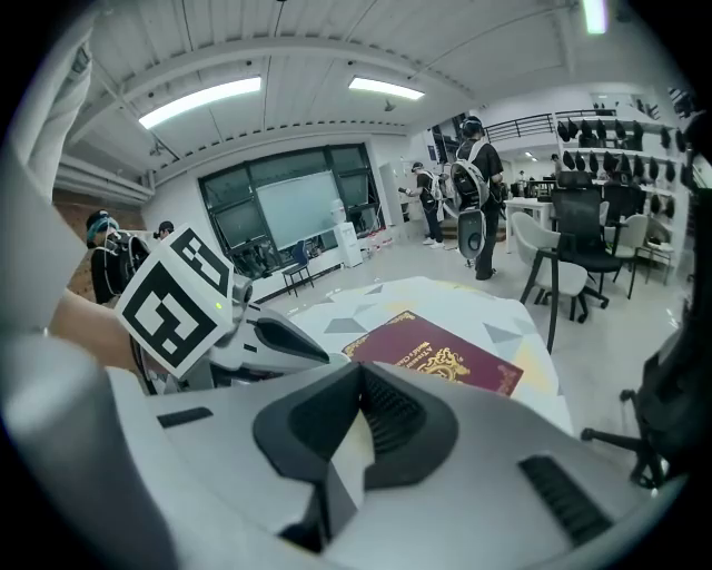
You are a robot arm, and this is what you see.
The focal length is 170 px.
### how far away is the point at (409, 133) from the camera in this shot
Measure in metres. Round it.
3.37 metres

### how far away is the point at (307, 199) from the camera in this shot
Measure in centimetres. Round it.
312 centimetres

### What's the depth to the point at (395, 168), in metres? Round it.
3.07 metres

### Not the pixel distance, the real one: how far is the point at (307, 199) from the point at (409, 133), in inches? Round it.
124 inches

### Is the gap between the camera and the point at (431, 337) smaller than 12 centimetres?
no

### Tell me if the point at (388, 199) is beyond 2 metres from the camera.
yes

